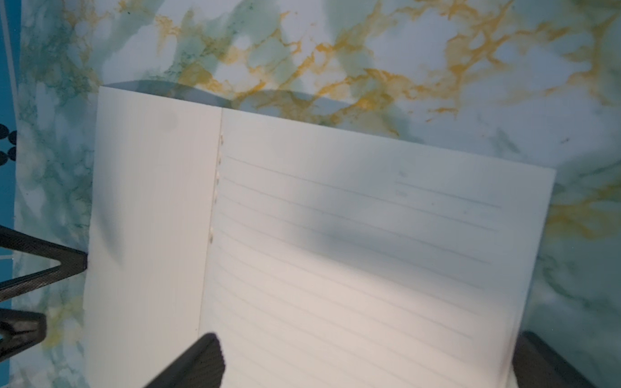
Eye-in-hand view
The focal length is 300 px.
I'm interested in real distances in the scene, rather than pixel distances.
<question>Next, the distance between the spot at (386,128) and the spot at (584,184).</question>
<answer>6.6 cm</answer>
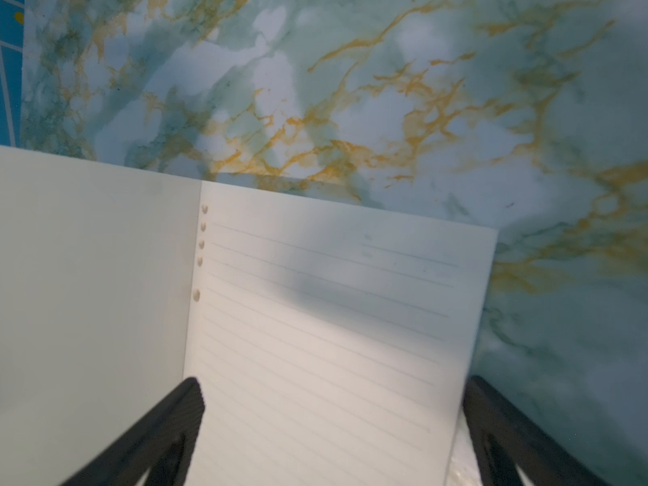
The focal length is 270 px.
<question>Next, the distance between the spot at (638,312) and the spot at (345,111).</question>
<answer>11.6 cm</answer>
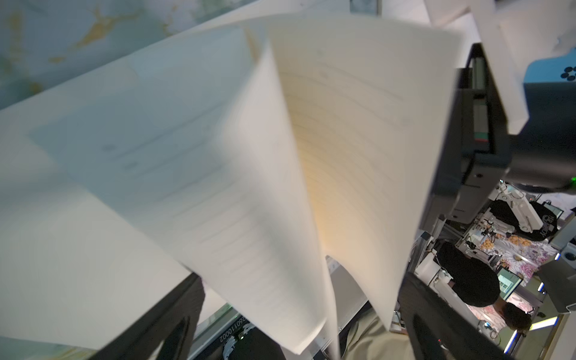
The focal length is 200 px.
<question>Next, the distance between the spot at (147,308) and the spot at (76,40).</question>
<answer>19.3 cm</answer>
